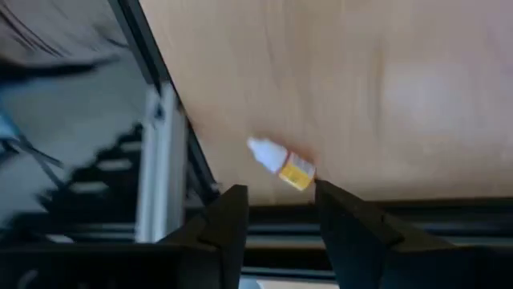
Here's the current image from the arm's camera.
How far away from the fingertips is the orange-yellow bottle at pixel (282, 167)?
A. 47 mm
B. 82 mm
B
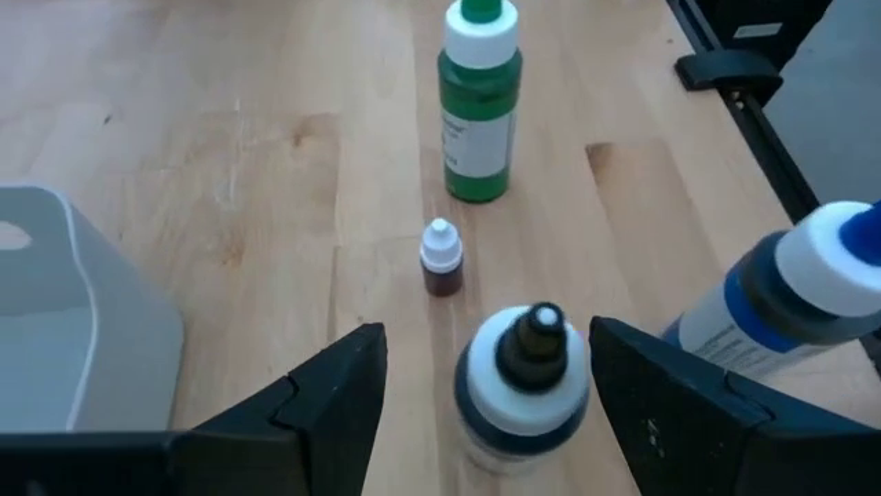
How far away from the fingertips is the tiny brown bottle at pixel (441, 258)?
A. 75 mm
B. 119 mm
A
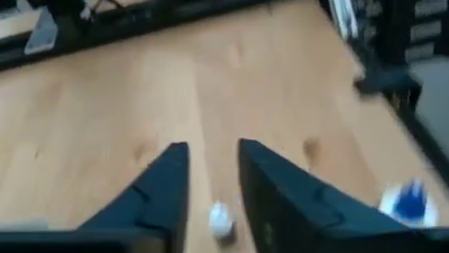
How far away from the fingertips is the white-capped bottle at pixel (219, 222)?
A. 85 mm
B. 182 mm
B
